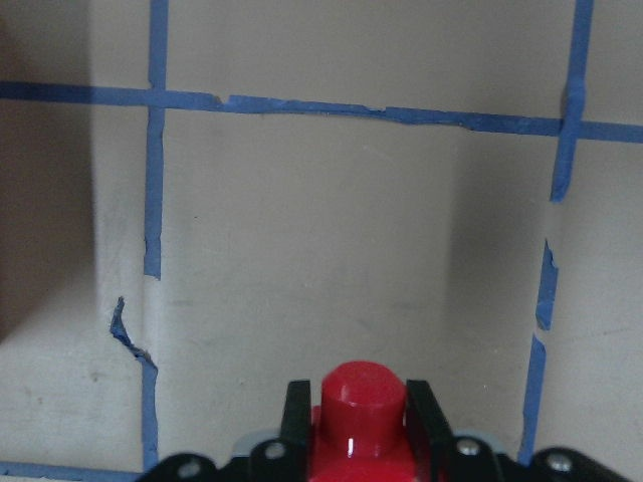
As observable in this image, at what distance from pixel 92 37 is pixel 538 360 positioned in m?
0.324

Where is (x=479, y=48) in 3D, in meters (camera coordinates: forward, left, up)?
(0.262, -0.087, 0.108)

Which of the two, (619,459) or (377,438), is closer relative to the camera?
(377,438)

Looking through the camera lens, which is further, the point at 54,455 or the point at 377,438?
the point at 54,455

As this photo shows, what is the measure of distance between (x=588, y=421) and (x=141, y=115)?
0.330m

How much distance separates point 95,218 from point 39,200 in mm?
35

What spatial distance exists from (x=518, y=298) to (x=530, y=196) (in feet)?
0.203

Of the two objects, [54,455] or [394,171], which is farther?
[54,455]

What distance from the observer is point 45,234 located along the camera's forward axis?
0.279 metres

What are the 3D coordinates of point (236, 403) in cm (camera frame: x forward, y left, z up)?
(29.3, 5.5, -10.2)

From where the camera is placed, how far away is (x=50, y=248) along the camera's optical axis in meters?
0.280

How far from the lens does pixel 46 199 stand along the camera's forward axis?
276mm

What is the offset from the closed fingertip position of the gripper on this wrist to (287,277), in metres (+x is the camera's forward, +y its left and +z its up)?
(0.121, 0.033, 0.036)

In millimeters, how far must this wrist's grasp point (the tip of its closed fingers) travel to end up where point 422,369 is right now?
140

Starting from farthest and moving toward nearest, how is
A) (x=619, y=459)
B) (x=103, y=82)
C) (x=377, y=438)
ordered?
(x=619, y=459)
(x=103, y=82)
(x=377, y=438)

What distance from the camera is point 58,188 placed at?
0.903ft

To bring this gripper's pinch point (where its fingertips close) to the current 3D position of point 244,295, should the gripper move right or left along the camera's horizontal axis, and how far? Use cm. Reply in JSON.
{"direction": "left", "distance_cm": 6.0}

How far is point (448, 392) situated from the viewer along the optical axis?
291 mm

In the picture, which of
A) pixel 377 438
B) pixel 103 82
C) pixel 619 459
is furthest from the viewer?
pixel 619 459

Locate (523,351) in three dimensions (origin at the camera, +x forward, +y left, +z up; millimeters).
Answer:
(287, -123, -68)

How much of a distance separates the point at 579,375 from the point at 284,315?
0.609 feet

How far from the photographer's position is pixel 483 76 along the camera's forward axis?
264mm

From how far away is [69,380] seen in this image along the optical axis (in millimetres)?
292

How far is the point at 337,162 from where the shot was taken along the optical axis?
0.271 meters

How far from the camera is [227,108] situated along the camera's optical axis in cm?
26.8

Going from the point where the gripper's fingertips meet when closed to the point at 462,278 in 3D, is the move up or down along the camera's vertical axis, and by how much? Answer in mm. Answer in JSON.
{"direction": "up", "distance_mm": 35}

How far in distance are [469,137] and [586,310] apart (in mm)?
128
